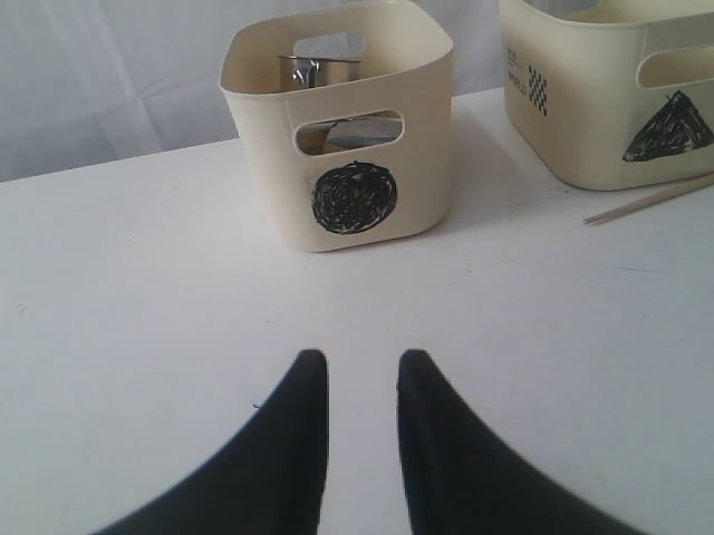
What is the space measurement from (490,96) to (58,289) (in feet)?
1.791

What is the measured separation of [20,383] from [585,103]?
47.2cm

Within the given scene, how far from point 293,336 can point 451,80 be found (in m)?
0.221

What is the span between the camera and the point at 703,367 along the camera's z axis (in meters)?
0.323

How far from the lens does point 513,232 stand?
18.22 inches

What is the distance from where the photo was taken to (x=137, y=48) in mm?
691

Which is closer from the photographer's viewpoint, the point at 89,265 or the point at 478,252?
the point at 478,252

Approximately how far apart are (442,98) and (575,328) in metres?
0.186

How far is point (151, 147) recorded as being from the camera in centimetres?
76.6

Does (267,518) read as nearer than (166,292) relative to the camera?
Yes

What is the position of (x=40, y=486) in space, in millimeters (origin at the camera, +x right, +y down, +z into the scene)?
(-178, 138, 313)

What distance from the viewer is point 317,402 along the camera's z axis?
9.8cm

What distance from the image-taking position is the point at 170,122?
2.458 feet

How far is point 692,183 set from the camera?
0.477m

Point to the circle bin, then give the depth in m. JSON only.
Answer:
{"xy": [355, 198], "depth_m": 0.436}

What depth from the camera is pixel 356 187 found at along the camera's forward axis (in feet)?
1.410

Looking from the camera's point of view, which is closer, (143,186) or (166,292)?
(166,292)

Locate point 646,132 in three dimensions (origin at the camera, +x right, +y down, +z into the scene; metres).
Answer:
(0.233, -0.089, 0.444)
